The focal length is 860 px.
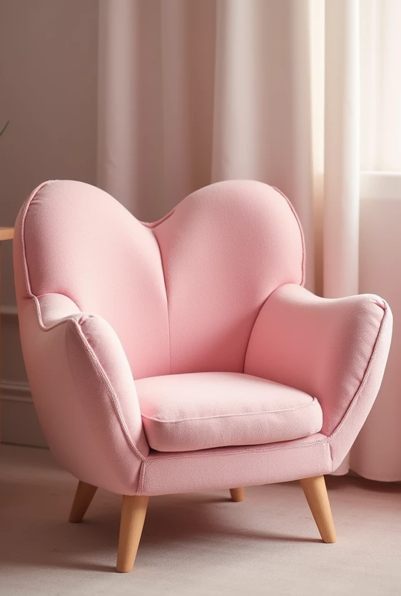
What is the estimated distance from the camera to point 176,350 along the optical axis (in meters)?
2.43

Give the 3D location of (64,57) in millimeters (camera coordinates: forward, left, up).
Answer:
(3073, 486, 861)

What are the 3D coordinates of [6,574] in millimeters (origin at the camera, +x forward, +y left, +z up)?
(2046, 456, -651)

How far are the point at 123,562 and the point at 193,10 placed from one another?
69.2 inches

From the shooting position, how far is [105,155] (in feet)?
9.38

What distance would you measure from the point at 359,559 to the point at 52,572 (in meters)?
0.75

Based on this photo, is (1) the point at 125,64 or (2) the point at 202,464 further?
(1) the point at 125,64

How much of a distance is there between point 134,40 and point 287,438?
1.48m

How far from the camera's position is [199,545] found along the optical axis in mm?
2234

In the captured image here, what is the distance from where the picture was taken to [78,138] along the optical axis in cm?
308

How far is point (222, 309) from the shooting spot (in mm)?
2452

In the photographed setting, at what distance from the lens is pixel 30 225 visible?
2.23 m

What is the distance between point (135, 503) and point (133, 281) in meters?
0.64

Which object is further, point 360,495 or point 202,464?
point 360,495

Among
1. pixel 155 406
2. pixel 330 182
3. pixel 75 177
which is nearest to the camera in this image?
pixel 155 406

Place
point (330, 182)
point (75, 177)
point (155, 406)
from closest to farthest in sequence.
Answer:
point (155, 406) → point (330, 182) → point (75, 177)

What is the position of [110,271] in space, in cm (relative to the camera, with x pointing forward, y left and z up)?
(236, 24, 7)

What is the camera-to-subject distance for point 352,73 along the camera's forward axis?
8.42 feet

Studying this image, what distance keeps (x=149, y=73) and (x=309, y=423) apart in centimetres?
141

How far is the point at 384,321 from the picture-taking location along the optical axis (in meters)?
2.12

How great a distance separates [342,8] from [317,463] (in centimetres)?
135

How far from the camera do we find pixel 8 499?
2.58 m
